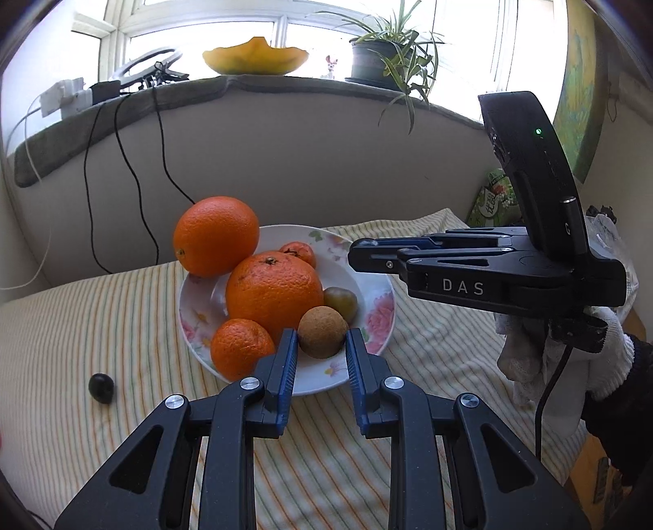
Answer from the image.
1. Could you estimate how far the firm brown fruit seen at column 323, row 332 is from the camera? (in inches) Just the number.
4.2
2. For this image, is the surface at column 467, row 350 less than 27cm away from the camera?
Yes
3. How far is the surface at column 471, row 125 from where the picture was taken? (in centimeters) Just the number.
47.4
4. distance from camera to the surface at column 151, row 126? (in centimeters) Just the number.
24.7
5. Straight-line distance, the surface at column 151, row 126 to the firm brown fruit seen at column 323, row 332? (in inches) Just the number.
14.2
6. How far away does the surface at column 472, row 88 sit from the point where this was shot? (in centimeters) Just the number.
115.6
